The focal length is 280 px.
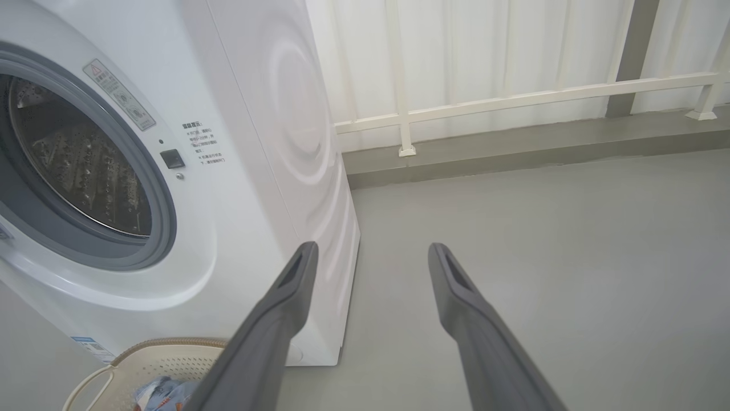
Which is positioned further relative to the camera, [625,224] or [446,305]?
[625,224]

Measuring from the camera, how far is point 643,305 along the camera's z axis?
542mm

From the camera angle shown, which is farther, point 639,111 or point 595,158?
point 639,111

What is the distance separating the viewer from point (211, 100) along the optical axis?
27.0cm

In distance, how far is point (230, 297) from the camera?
440 millimetres

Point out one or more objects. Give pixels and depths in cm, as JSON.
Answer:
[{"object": "low grey kerb", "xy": [513, 148], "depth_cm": 107.1}, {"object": "white railing", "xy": [513, 99], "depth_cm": 106.8}]

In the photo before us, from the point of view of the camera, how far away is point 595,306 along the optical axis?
0.564 m

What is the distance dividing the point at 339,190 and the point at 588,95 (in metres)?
1.052

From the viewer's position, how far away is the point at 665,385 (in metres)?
0.425

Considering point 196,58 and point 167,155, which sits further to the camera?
point 167,155

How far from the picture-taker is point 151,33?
0.784 feet

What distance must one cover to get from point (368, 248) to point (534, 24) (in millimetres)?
963

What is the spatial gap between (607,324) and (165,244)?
79.7 centimetres

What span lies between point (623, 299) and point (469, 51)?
36.72 inches

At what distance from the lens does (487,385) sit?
0.214 feet

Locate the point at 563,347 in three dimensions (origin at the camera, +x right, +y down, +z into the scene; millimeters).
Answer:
(375, 225, 513)

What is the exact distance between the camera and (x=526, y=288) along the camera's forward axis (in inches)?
25.01

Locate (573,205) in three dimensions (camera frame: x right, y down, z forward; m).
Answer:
(0.635, -0.065, 0.833)
